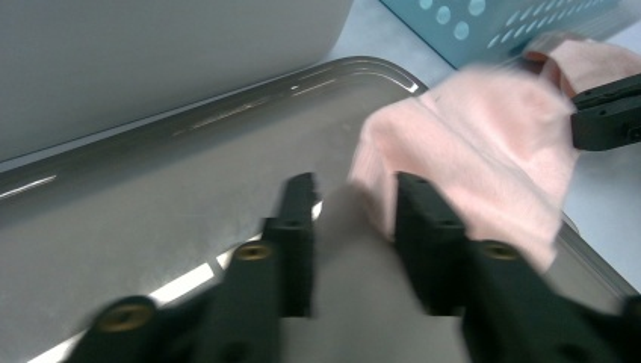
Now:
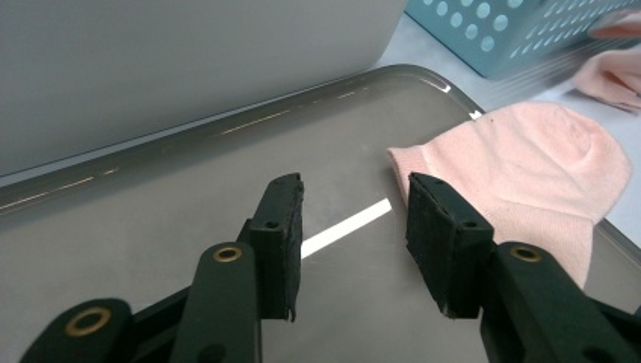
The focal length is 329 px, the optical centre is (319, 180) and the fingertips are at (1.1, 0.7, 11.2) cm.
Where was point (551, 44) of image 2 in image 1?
[533, 31]
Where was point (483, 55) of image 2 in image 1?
[455, 43]
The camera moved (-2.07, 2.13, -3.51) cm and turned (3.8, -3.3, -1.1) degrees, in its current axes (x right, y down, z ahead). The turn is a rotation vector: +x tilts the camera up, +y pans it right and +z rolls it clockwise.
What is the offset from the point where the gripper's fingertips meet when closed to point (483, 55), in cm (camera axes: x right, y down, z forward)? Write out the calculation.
In image 1: (455, 43)
Lens distortion: small
Corrected for the turn = (455, 43) rotated by (-3.8, 3.3, 1.1) degrees = (476, 68)
Parallax in y = 68 − 55 = 13 px
Pixels from centre = 68 − 180 = -112 px
Depth = (focal length × move down − pixels from centre × move ahead) ÷ parallax = (329 × 2.13 − (-112) × (-3.51)) ÷ 13 = (700.77 − 393.12) ÷ 13 = 307.65 ÷ 13 = 23.7 cm
Right of the camera = (x − centre x) × depth ÷ focal length = (483 − 319) × 23.7 ÷ 329 = 11.8 cm
Down from the camera = (y − centre y) × depth ÷ focal length = (55 − 180) × 23.7 ÷ 329 = -9.0 cm
From the fingertips = (right, down, depth) − fingertips = (11.8, -9.0, 23.7) − (1.1, 0.7, 11.2) = (10.7, -9.7, 12.5) cm
Between the fingers? no
